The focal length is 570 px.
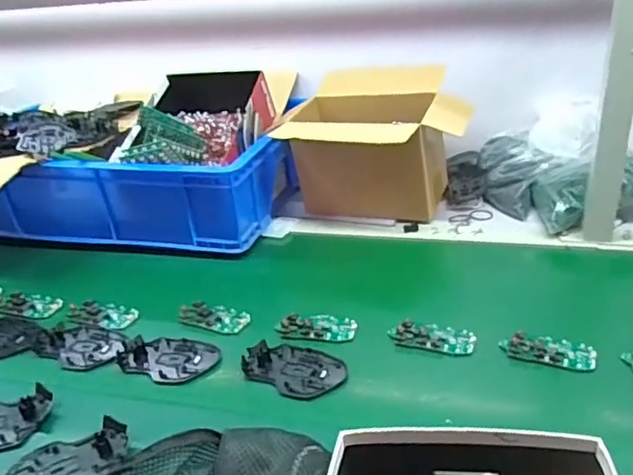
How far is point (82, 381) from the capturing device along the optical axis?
633mm

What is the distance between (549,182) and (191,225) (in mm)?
545

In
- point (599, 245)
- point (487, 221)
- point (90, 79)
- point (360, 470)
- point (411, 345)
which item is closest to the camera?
point (360, 470)

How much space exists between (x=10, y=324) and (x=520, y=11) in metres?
0.943

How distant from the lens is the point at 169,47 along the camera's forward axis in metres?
1.181

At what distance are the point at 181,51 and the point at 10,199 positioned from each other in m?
0.454

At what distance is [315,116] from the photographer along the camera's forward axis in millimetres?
1014

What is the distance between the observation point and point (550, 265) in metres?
0.816

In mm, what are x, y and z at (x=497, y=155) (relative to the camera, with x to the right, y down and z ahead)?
(318, -144, 985)

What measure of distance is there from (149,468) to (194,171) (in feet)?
1.546

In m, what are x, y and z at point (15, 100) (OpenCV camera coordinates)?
(-0.603, -0.275, 1.175)

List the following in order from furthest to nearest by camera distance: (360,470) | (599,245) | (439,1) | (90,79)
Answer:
(90,79) > (439,1) > (599,245) > (360,470)

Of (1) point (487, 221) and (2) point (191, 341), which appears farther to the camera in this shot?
(1) point (487, 221)

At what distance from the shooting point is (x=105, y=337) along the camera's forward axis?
28.35 inches

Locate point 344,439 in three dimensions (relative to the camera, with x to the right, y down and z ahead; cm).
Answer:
(2.1, 15.0, 42.1)

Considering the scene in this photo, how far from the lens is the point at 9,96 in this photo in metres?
1.168

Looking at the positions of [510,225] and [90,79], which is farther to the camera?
[90,79]

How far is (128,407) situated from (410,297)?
0.459 metres

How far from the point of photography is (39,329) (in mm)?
745

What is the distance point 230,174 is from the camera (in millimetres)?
816

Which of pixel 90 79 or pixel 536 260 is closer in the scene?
pixel 536 260

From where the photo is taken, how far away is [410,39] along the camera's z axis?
1.135m

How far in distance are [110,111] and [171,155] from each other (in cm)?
33.3
